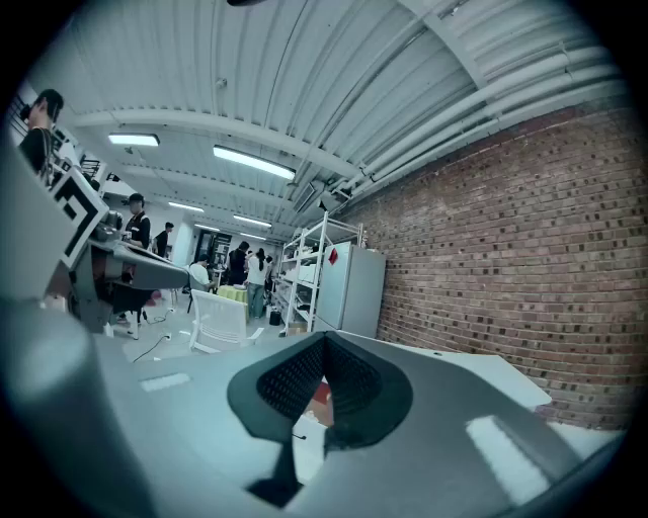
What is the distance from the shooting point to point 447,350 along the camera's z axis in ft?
2.872

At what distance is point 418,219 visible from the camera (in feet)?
4.416

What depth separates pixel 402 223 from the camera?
1.530m

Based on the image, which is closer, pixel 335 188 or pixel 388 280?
pixel 388 280

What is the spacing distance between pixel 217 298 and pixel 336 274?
1.024 metres

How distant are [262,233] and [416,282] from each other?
15.209ft

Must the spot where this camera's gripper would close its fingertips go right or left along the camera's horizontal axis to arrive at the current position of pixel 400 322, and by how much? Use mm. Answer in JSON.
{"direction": "right", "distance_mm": 727}

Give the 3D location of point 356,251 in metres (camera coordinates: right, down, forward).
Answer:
(0.290, -0.054, 1.410)

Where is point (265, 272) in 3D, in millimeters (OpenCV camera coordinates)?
(-1264, 327, 3080)

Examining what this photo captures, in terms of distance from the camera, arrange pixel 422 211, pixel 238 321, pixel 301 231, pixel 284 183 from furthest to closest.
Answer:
pixel 301 231
pixel 284 183
pixel 422 211
pixel 238 321

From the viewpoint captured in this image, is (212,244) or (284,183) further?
(212,244)

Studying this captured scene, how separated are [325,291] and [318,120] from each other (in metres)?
1.926

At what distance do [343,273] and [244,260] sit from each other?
2.427 m

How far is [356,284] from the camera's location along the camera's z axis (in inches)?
54.82

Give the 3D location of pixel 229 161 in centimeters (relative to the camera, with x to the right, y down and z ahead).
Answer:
(-172.8, -171.8, 220.5)

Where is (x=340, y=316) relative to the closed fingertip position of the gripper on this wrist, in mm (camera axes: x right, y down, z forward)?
(138, 471, 1193)

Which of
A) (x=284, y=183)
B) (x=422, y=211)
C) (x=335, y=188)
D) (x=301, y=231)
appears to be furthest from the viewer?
(x=301, y=231)

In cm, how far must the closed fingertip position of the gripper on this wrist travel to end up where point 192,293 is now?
118.9

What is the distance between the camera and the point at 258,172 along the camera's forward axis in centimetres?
252.7

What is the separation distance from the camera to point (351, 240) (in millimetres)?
2228

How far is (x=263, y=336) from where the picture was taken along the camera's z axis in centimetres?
215.8

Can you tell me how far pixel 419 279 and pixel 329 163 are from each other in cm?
177.1

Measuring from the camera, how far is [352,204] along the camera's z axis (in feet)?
8.207

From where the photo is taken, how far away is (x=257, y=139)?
1.487 m

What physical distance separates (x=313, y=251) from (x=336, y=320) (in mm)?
1042

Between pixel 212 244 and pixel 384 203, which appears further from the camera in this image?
pixel 212 244

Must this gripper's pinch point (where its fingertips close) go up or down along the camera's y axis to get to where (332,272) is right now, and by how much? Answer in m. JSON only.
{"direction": "down", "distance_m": 0.105}
